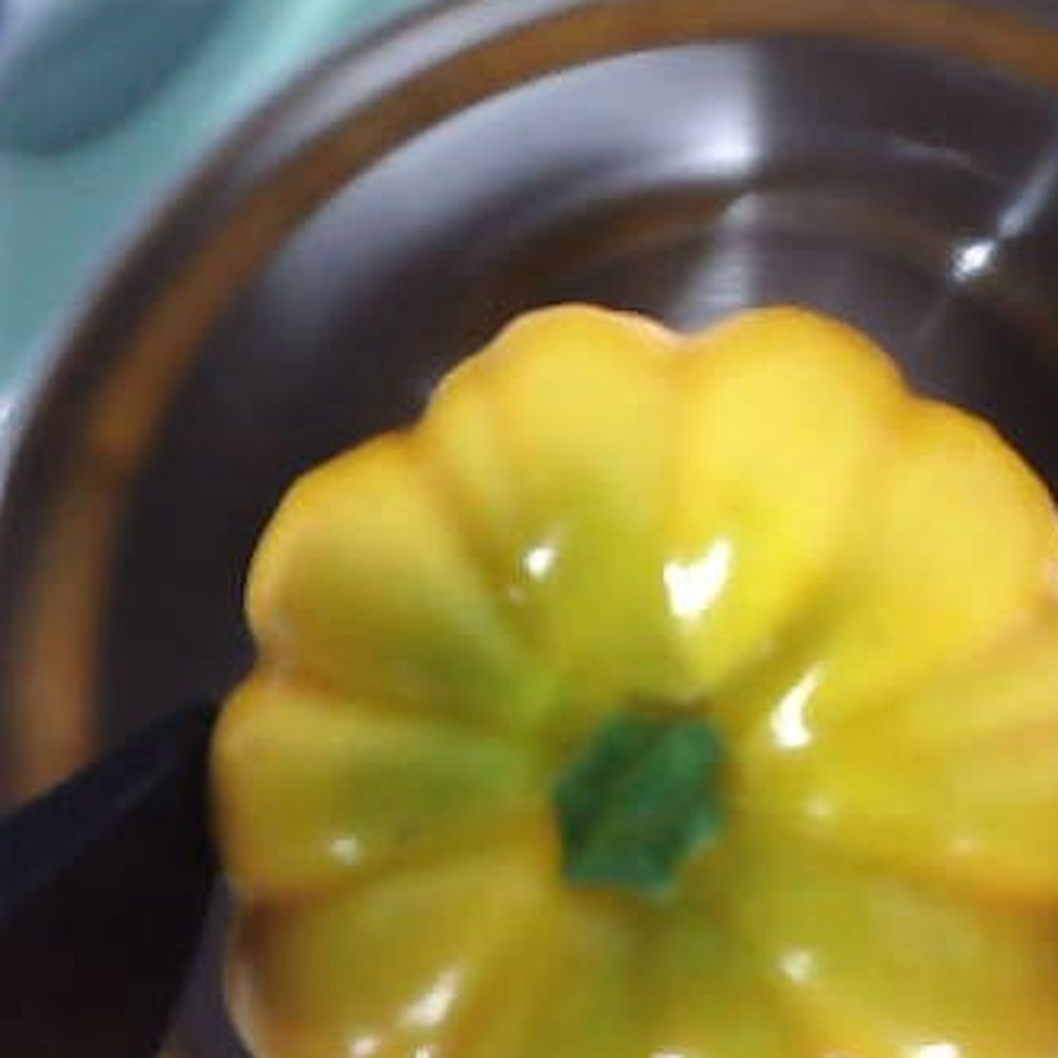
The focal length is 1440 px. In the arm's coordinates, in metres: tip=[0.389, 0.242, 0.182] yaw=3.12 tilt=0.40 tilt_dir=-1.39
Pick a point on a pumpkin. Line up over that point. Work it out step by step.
Pumpkin: pixel (678, 921)
Going straight down, the gripper lands at: (674, 747)
Error right in the image: about 0.002 m
Error up in the image: about -0.005 m
Image right, in the arm's axes = (cos(yaw), sin(yaw)) = (cos(3.12), sin(3.12)) = (-1.000, 0.022)
Image up, in the arm's axes = (-sin(yaw), cos(yaw)) = (-0.022, -1.000)
Move = error right * image right + error up * image up = 0.002 * (-1.000, 0.022) + (-0.005) * (-0.022, -1.000) = (-0.002, 0.005) m
New position = tip + move = (0.389, 0.242) + (-0.002, 0.005) = (0.387, 0.247) m
Length of the move = sqrt((-0.002)^2 + 0.005^2) = 0.005 m
Lined up before moving (within 0.02 m)? 0.005 < 0.02, so yes
